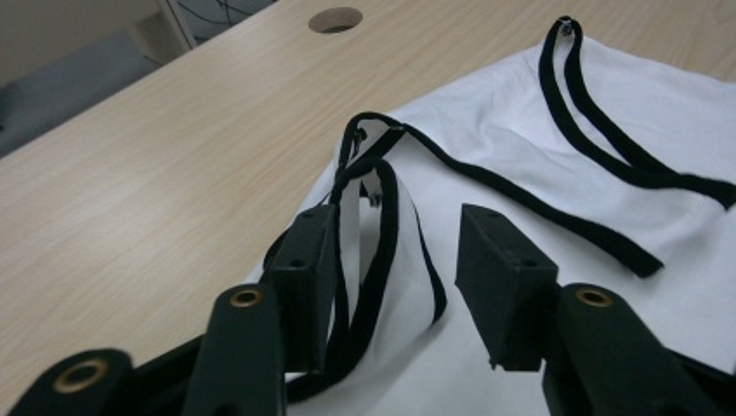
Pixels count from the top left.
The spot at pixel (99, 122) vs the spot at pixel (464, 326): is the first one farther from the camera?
Yes.
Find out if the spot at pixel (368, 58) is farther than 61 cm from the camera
No.
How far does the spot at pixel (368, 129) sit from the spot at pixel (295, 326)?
The distance separating the spot at pixel (295, 326) and the spot at pixel (368, 129) is roughly 16.6 cm.
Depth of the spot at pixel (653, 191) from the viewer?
The range from the camera to the spot at pixel (653, 191) is 18.2 cm.
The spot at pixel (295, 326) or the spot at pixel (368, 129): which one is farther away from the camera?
When the spot at pixel (295, 326) and the spot at pixel (368, 129) are compared by camera distance, the farther is the spot at pixel (368, 129).
